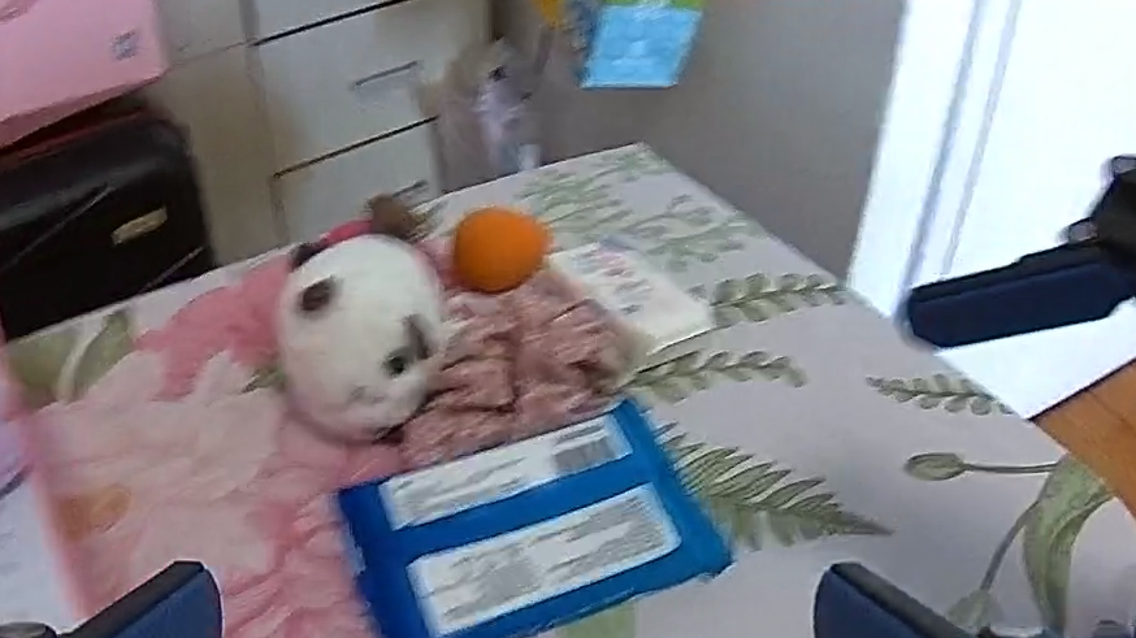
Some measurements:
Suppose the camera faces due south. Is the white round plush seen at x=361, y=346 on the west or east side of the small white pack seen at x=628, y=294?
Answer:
east
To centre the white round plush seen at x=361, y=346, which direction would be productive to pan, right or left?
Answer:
left
